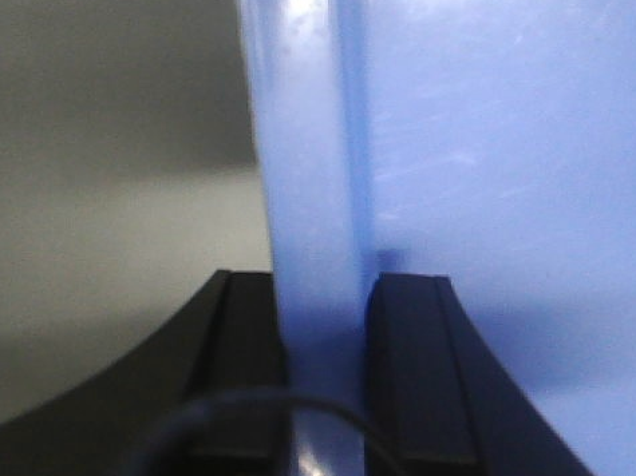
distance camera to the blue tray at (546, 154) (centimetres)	13
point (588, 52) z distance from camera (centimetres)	13
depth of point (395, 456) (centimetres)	7
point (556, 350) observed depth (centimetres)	15
